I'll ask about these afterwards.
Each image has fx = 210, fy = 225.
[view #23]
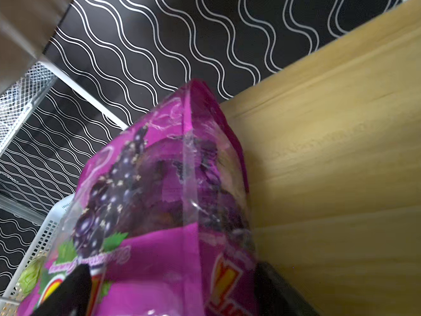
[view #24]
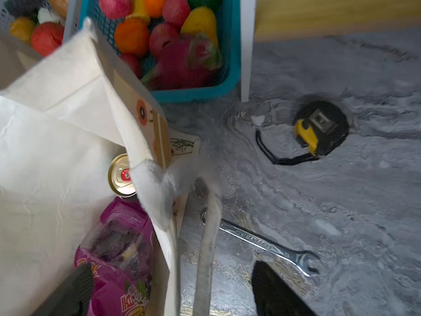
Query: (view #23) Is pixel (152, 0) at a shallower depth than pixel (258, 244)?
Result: No.
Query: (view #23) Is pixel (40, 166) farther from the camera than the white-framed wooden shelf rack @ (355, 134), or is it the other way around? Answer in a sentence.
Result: When pixel (40, 166) and the white-framed wooden shelf rack @ (355, 134) are compared by camera distance, the farther is pixel (40, 166).
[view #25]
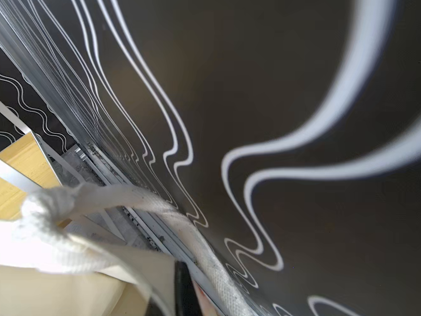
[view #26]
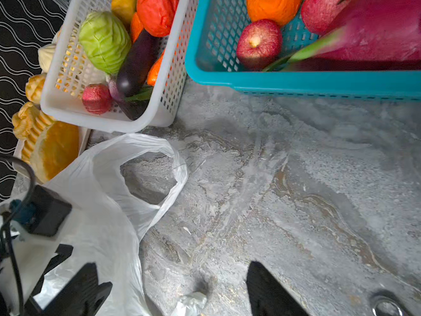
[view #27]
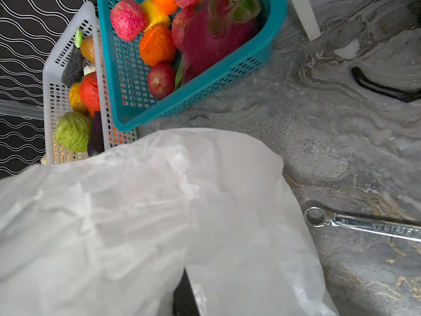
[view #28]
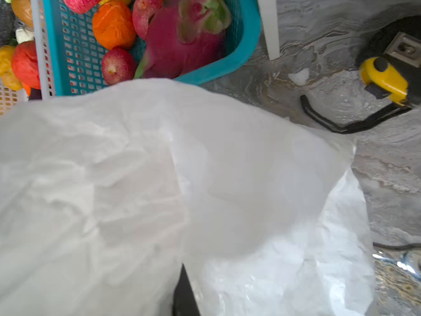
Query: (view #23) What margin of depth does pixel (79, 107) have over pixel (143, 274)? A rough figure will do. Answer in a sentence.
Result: Subtracting the depth of pixel (143, 274) from that of pixel (79, 107) gives 341 mm.
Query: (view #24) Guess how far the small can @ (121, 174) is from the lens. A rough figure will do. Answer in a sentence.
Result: Along the camera's viewing axis, the small can @ (121, 174) is 259 mm out.
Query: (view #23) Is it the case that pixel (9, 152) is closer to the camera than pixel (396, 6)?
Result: No.
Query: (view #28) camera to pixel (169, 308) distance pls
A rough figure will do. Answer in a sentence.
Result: Pixel (169, 308) has a depth from the camera of 67 mm.
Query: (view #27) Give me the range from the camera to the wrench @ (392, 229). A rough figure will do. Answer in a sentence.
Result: From where the picture was taken, the wrench @ (392, 229) is about 242 mm away.
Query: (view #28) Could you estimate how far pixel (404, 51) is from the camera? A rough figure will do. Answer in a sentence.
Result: The z-distance from the camera to pixel (404, 51) is 224 mm.
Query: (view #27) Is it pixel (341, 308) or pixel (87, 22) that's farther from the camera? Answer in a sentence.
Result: Of pixel (341, 308) and pixel (87, 22), the one farther from the camera is pixel (87, 22).
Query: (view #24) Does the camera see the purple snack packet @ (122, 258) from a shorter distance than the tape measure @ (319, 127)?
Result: Yes.
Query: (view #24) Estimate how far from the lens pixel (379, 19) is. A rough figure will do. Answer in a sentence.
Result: The distance between the lens and pixel (379, 19) is 212 mm.
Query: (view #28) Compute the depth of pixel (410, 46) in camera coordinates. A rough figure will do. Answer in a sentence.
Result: Pixel (410, 46) sits 223 mm from the camera.
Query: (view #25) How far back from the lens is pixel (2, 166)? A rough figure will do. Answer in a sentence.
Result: Looking through the camera, pixel (2, 166) is about 150 mm away.
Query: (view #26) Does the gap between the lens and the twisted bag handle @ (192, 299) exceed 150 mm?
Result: Yes.
